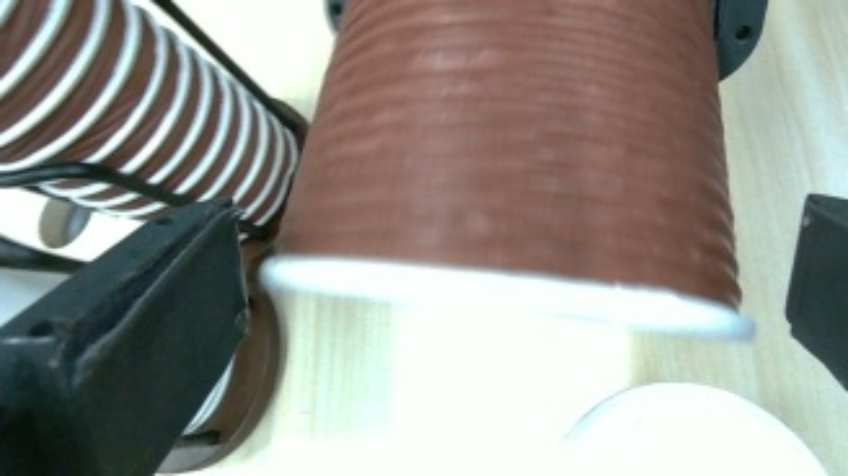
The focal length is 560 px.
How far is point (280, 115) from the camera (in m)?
0.312
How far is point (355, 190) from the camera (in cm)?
7.4
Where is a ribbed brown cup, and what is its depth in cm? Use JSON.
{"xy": [513, 153], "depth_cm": 6.9}
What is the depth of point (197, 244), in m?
0.074
